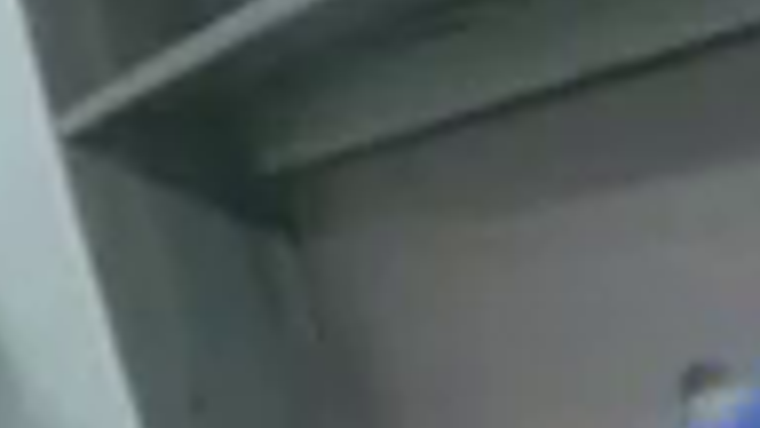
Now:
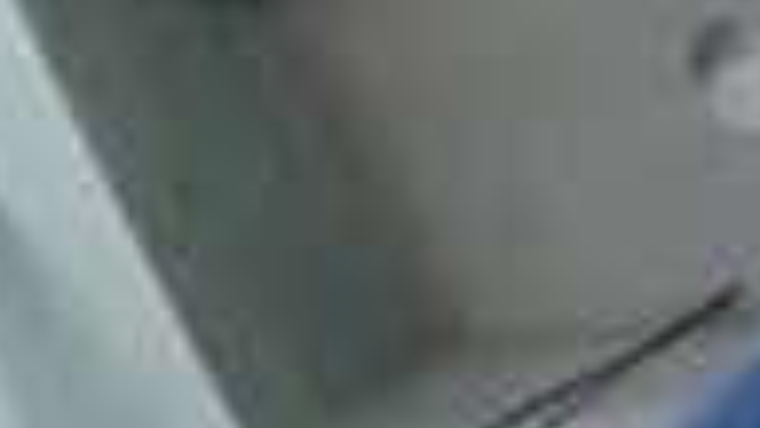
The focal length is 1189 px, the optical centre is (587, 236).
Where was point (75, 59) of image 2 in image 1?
[118, 264]
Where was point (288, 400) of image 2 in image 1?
out of view
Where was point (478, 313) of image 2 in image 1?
out of view
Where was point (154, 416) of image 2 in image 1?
out of view
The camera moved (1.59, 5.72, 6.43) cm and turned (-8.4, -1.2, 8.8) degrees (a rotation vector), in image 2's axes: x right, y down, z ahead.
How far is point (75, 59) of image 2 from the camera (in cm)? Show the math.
Match in image 1: (118, 264)
Lens distortion: too large to triangulate
Estimated depth ~ 61.8 cm
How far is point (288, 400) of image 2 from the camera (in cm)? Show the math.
Match in image 1: out of view, so can't triangulate
Estimated depth ~ 68.0 cm
